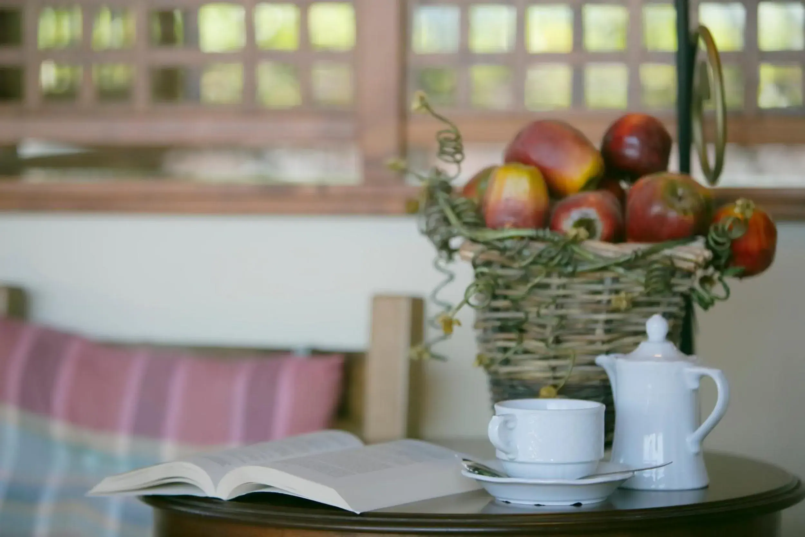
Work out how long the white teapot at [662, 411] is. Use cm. 15.2
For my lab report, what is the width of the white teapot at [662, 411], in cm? 10.2
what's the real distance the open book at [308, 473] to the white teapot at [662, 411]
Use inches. 12.5
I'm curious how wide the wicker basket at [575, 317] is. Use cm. 23.9
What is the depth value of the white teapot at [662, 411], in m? 1.345
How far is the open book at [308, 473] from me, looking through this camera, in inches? 51.9
